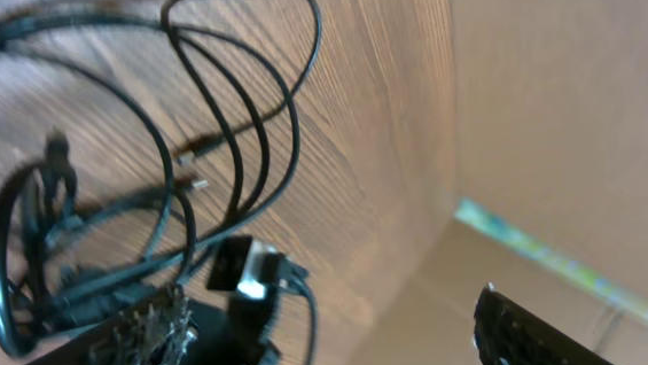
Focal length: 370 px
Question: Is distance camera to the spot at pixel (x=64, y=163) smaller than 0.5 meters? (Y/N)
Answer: Y

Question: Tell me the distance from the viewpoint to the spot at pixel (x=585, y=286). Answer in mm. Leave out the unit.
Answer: 875

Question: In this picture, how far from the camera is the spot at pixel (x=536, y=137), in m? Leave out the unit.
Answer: 0.617

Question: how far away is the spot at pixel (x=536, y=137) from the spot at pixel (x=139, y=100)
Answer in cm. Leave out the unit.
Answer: 60.4

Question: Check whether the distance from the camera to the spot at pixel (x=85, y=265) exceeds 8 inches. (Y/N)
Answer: Y

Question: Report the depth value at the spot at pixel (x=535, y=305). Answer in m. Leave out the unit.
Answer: 0.888

